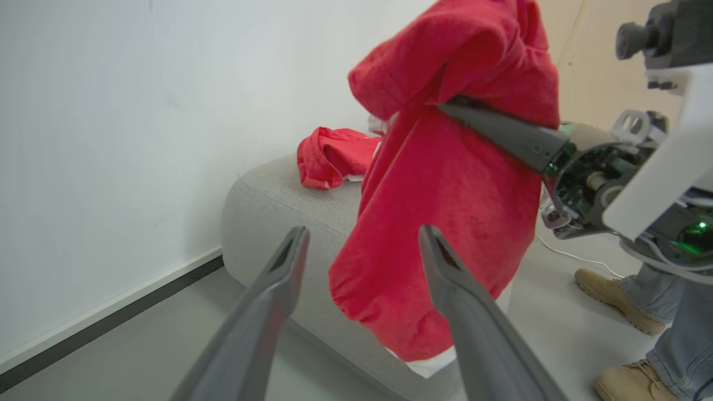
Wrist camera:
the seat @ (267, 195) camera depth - 51.2 centimetres
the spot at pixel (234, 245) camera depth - 56.2 centimetres
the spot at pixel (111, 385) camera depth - 47.0 centimetres
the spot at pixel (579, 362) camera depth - 69.0 centimetres
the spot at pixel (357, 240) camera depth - 19.0 centimetres
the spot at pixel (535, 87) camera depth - 14.3 centimetres
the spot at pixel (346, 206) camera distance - 48.2 centimetres
